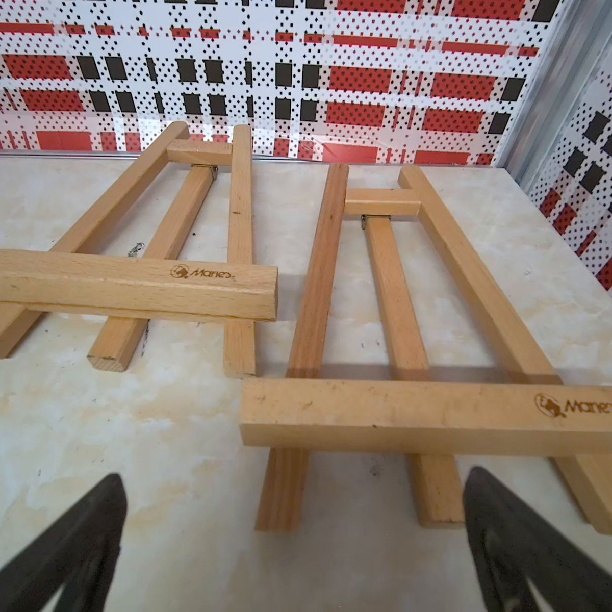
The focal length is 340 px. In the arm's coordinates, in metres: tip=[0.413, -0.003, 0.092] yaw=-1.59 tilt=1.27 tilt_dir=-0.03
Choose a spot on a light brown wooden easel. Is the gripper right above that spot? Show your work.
Light brown wooden easel: at (330, 415)
Going straight down, the gripper lands at: (281, 566)
Gap right in the picture: about 0.018 m
Gap up in the picture: about 0.041 m
Picture right, in the arm's axes = (cos(yaw), sin(yaw)) = (cos(-1.59), sin(-1.59)) = (-0.019, -1.000)
Picture up, in the arm's axes = (-sin(yaw), cos(yaw)) = (1.000, -0.019)
Move = gap right * picture right + gap up * picture up = 0.018 * (-0.019, -1.000) + 0.041 * (1.000, -0.019) = (0.041, -0.019) m
Target = tip + move = (0.413, -0.003) + (0.041, -0.019) = (0.454, -0.022) m
Distance to move = sqrt(0.041^2 + (-0.019)^2) = 0.045 m
Lined up (within 0.02 m)? 0.045 >= 0.02, so no
